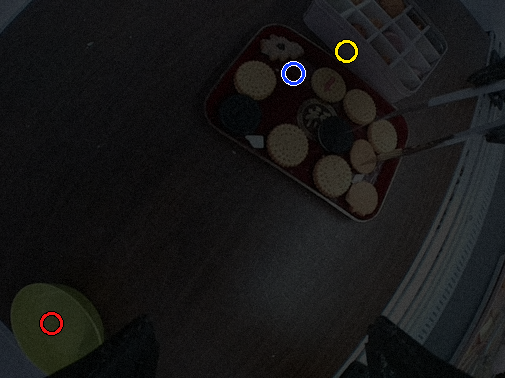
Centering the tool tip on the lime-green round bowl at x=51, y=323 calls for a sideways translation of twenty-four centimetres to the left.
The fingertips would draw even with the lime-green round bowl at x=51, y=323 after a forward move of seven centimetres.
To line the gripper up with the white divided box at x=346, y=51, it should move eleven centimetres to the right and fourteen centimetres up.
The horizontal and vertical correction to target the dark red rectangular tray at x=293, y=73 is four centimetres to the right and ten centimetres up.
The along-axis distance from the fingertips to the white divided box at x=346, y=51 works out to twenty-nine centimetres.
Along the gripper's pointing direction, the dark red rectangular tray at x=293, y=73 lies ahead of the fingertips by twenty-seven centimetres.
